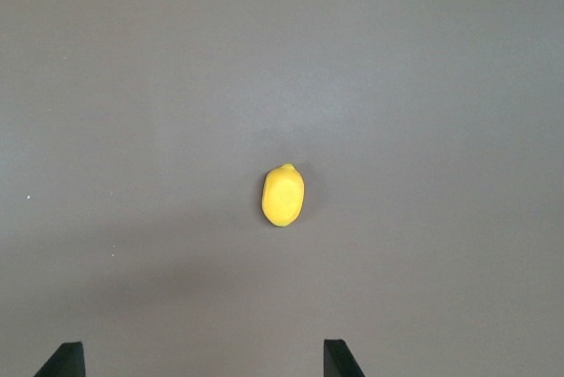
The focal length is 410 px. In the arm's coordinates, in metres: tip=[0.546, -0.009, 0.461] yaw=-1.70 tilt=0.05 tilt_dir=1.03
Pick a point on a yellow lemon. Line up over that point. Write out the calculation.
Yellow lemon: pixel (283, 187)
Where the gripper would land: (233, 209)
Offset right in the image ≈ 0.072 m
Offset up in the image ≈ 0.037 m
Image right, in the arm's axes = (cos(yaw), sin(yaw)) = (cos(-1.70), sin(-1.70)) = (-0.129, -0.992)
Image up, in the arm's axes = (-sin(yaw), cos(yaw)) = (0.992, -0.129)
Move = offset right · image right + offset up · image up = 0.072 · (-0.129, -0.992) + 0.037 · (0.992, -0.129) = (0.027, -0.076) m
Target = tip + move = (0.546, -0.009) + (0.027, -0.076) = (0.573, -0.085) m
Length of the move = √(0.027² + (-0.076)²) = 0.081 m
Lined up before the move (within 0.02 m)? 0.081 ≥ 0.02, so no
